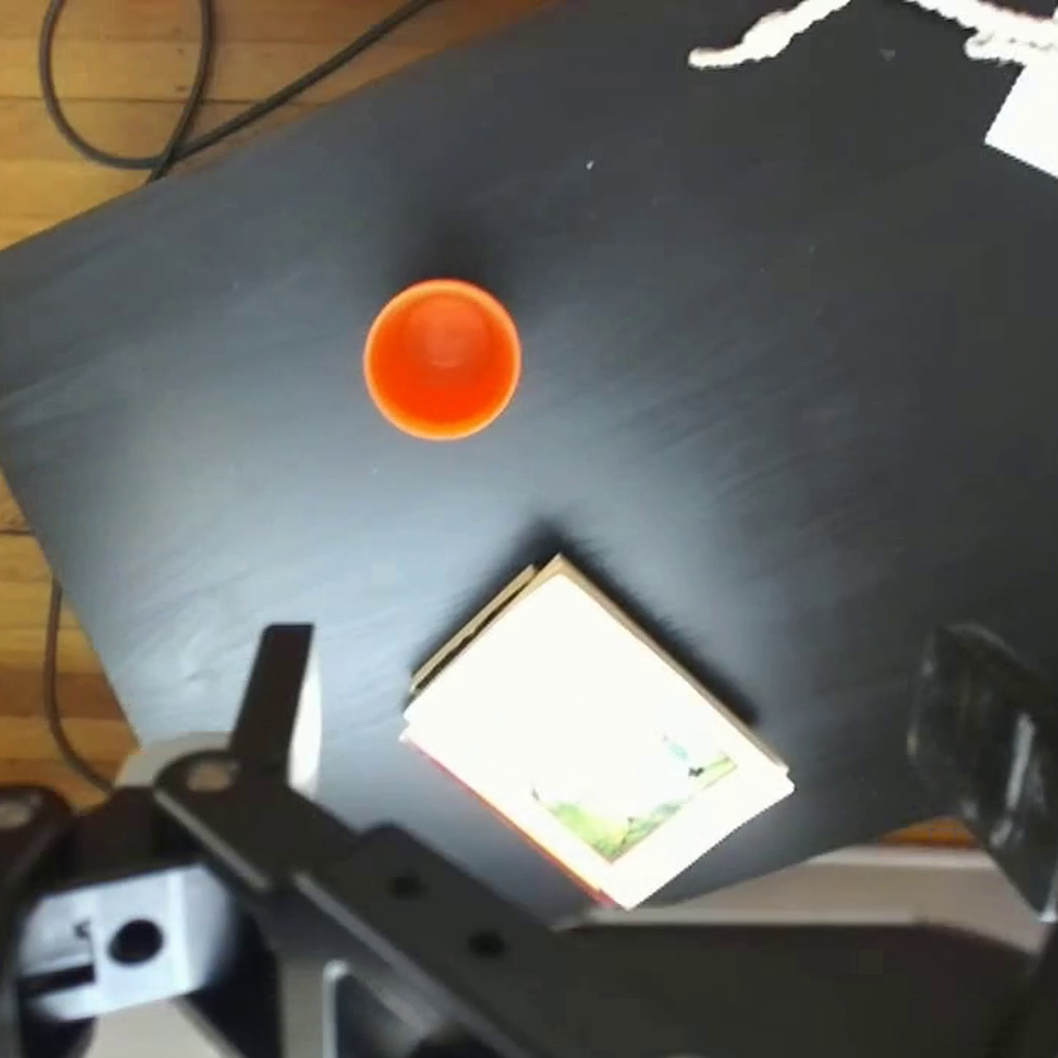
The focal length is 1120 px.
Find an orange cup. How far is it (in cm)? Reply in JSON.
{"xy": [439, 355], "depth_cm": 63.3}
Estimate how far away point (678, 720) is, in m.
0.677
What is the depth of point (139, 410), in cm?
67.0
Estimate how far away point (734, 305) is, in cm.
64.1
